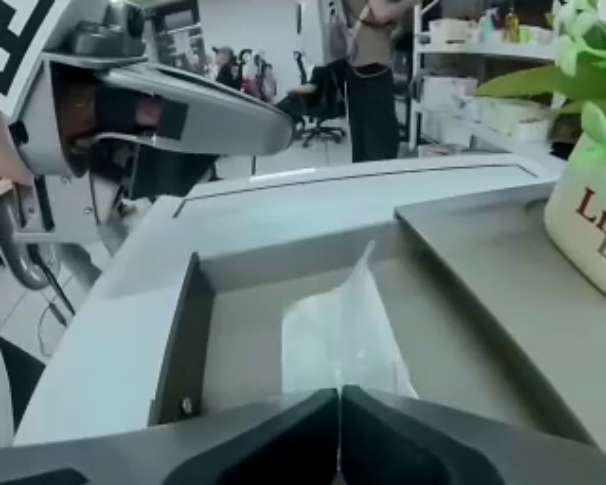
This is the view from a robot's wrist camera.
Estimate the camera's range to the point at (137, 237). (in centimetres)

about 31.6 centimeters

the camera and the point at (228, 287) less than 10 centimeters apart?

no

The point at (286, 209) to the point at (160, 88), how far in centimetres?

about 20.7 centimeters

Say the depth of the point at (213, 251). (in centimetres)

about 27.1 centimeters

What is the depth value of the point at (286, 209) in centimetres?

about 32.0 centimeters

